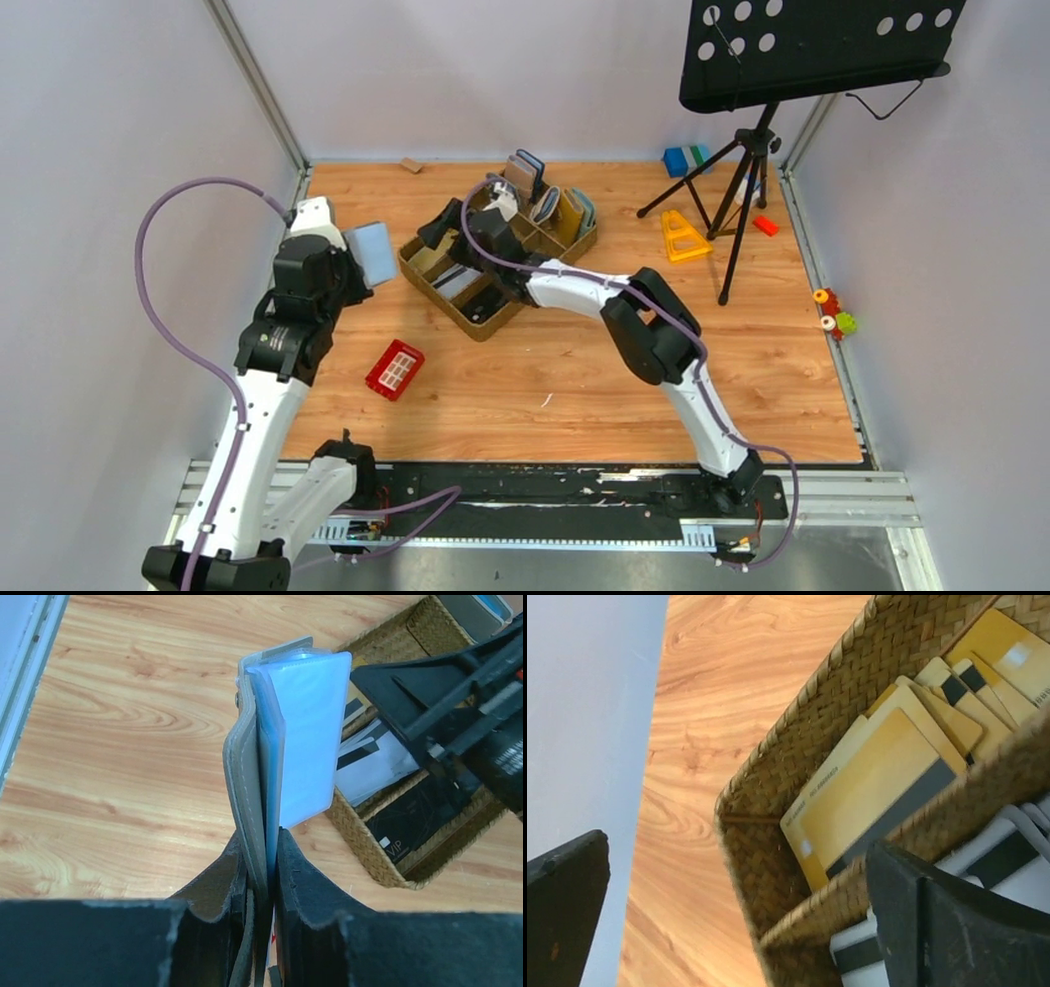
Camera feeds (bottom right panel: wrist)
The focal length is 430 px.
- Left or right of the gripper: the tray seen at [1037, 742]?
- Looks like right.
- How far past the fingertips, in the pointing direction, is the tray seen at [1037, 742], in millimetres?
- About 12 mm, forward only.
